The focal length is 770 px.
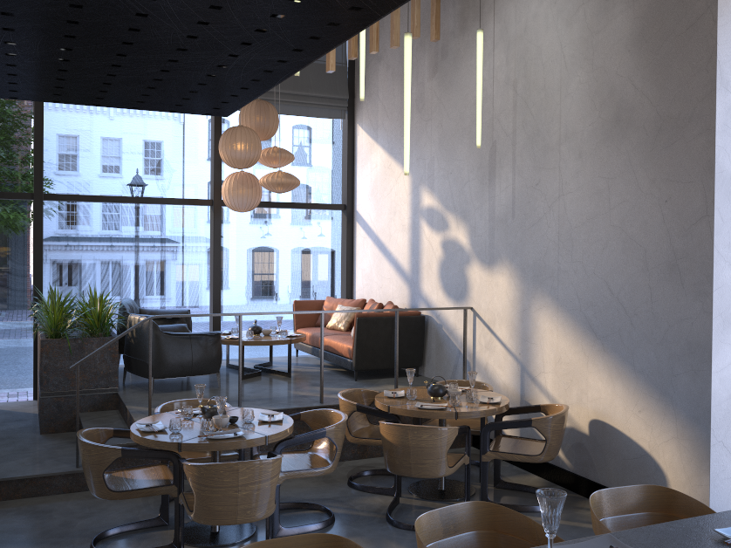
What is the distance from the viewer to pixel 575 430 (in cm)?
629

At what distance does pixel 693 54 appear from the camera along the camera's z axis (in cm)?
512

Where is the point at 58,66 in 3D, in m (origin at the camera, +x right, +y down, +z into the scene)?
(-0.57, -0.39, 1.46)

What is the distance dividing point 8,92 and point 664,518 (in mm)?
2705

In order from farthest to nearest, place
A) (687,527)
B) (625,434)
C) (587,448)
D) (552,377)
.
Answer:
(552,377)
(587,448)
(625,434)
(687,527)

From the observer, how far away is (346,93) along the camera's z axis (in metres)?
10.5

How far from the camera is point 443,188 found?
8.29m

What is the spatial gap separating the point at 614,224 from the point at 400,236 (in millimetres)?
3724

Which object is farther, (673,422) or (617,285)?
(617,285)

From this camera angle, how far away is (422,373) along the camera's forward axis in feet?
28.7

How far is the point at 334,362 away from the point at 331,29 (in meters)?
7.82

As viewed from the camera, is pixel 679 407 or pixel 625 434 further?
pixel 625 434

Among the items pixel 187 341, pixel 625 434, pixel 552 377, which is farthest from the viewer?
pixel 187 341

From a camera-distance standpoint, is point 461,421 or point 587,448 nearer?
point 587,448

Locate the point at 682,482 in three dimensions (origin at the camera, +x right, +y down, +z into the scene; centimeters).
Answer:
(217, 143, 525)

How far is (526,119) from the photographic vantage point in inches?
271

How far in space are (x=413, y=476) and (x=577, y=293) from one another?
6.72ft

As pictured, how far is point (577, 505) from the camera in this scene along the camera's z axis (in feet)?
19.6

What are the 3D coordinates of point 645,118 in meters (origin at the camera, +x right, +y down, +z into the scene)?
(2.03, -1.13, 5.54)

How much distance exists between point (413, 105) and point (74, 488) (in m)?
5.36

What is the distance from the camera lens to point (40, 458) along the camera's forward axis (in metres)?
6.62

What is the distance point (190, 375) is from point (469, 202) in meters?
3.27

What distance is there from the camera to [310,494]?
624 centimetres
